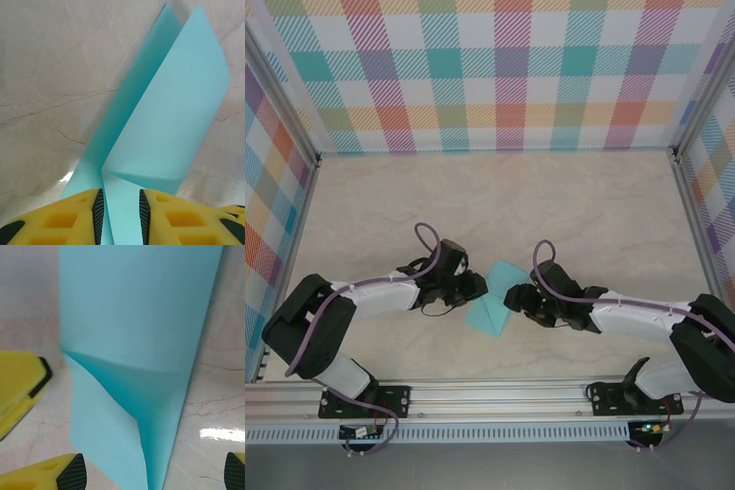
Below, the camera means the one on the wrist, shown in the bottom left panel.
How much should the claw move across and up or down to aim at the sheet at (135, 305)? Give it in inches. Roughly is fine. left 0 / up 2
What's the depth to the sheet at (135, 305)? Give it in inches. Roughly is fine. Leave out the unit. 5
